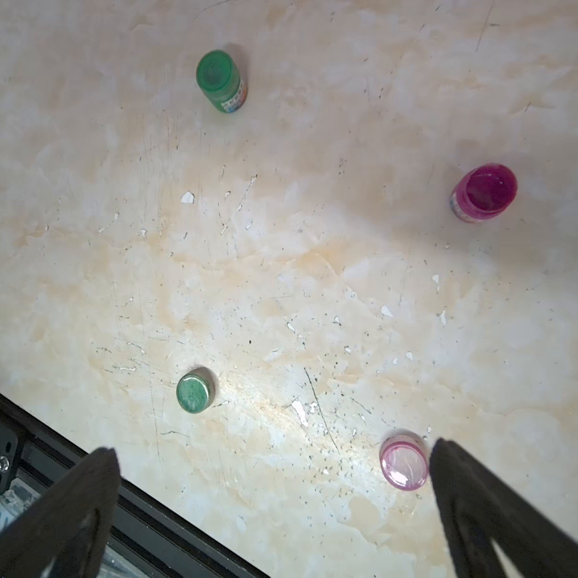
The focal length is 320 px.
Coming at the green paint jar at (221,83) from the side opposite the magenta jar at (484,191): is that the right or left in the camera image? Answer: left
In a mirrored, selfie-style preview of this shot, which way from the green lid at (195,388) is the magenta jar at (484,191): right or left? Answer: left
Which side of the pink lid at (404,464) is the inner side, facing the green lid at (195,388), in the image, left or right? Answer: left
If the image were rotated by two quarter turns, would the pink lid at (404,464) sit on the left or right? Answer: left
